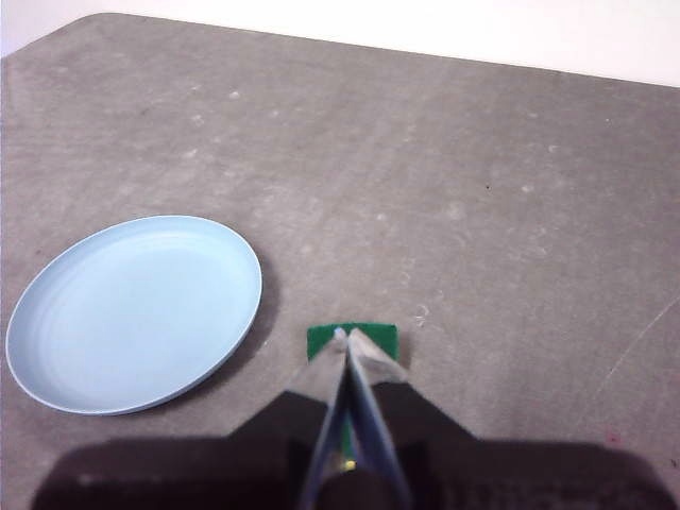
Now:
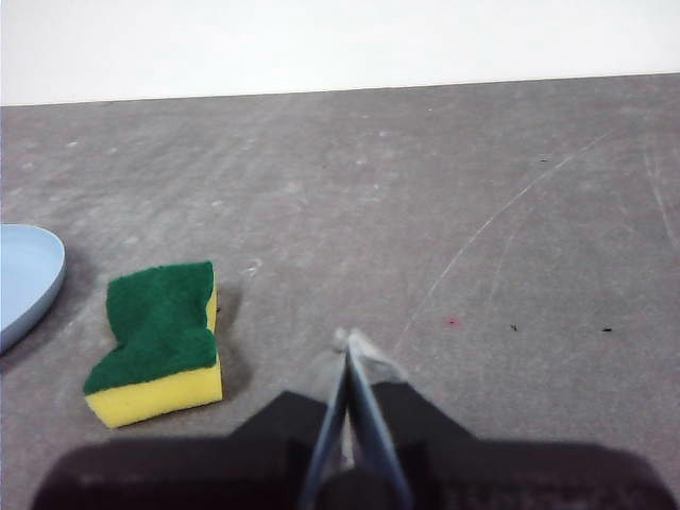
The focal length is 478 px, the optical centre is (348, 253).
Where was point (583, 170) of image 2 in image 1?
out of view
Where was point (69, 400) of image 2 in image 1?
hidden
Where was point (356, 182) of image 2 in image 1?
[522, 219]
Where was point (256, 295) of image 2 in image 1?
[426, 354]
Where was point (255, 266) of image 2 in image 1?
[422, 314]
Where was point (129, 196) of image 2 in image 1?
[297, 186]
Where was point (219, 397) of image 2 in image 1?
hidden
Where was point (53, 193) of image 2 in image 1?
[227, 166]
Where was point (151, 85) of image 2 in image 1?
[306, 24]
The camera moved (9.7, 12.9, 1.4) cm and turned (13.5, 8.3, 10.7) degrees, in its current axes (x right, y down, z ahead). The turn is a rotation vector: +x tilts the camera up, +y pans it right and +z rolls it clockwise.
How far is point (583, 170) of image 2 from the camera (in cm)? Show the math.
Match in image 1: out of view, so can't triangulate
Depth by eye: about 45.9 cm
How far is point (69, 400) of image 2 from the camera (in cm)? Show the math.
Match in image 1: hidden, so can't triangulate
Depth by eye: about 28.3 cm
